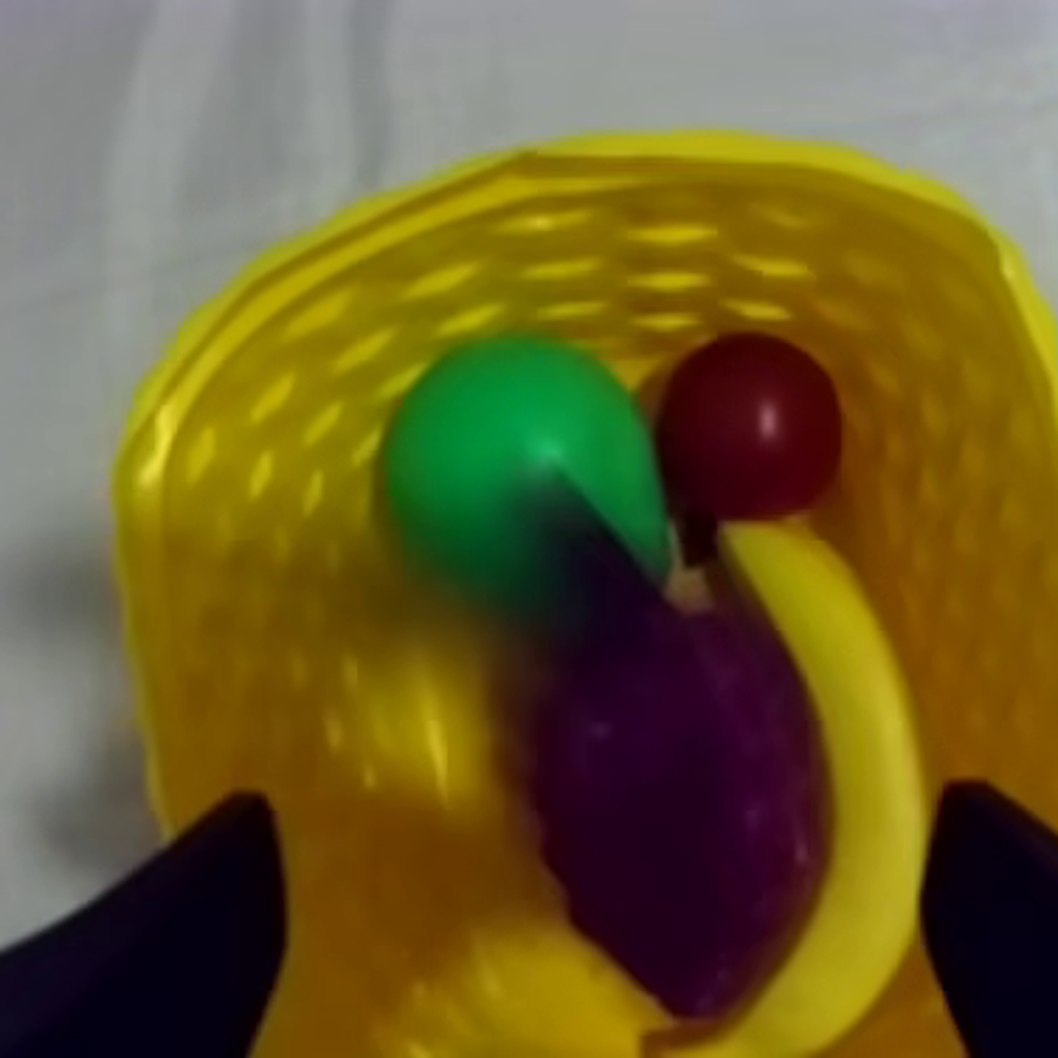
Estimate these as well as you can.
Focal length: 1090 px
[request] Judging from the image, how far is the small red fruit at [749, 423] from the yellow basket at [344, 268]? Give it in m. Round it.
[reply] 0.10
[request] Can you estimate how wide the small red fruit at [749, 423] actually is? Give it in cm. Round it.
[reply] 5
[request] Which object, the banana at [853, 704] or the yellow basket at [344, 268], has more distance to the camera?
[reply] banana
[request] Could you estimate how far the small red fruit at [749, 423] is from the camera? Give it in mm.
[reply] 257
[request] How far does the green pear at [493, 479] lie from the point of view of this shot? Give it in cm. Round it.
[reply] 24
